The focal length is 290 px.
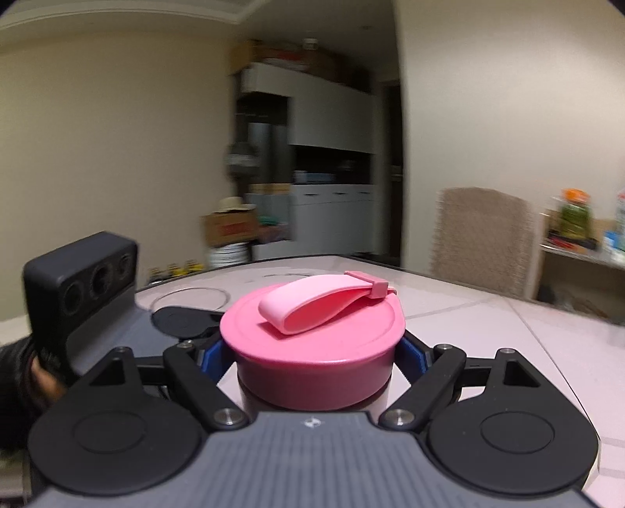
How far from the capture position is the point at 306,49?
2118 millimetres

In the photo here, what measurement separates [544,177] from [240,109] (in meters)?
2.244

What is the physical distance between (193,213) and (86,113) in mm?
1208

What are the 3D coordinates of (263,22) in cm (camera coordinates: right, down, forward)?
(-40.8, -194.1, 169.1)

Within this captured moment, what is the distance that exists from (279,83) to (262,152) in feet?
2.080

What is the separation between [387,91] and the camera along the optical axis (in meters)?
2.712

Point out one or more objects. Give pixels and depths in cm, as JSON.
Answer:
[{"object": "pink cap", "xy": [313, 352], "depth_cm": 10.9}, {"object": "strap", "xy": [324, 301], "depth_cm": 13.1}]

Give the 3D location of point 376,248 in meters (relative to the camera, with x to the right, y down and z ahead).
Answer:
(0.680, -0.188, 3.170)

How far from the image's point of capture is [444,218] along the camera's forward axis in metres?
1.086

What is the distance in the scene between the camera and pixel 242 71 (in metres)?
1.992

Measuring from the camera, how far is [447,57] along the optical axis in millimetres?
1006

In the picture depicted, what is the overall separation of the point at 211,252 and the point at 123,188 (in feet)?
2.811

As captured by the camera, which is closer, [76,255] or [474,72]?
[76,255]

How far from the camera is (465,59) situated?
0.949 m

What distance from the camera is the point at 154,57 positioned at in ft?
5.122

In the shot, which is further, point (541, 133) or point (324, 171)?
point (324, 171)

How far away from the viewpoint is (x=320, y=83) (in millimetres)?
2298

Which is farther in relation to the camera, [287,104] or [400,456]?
[287,104]
